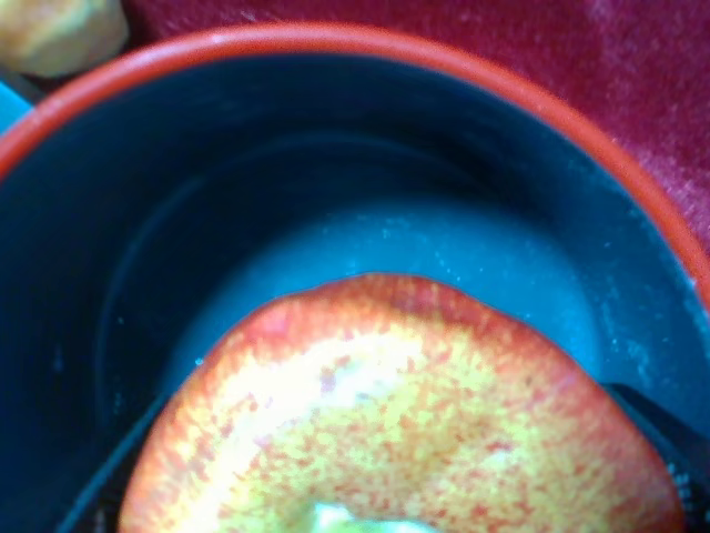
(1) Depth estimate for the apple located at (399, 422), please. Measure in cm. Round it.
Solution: Estimated at 8 centimeters.
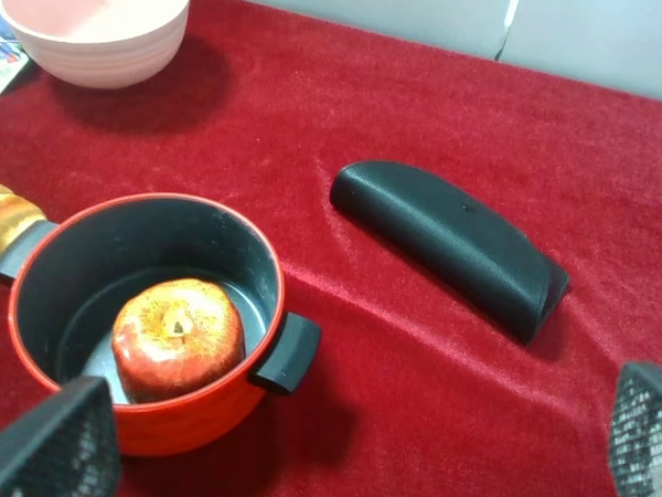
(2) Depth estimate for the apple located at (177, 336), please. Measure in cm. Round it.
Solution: Estimated at 35 centimeters.
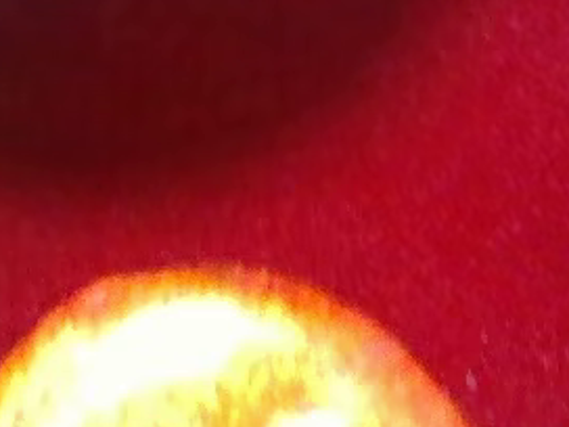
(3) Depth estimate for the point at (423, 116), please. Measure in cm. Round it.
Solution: Estimated at 22 centimeters.
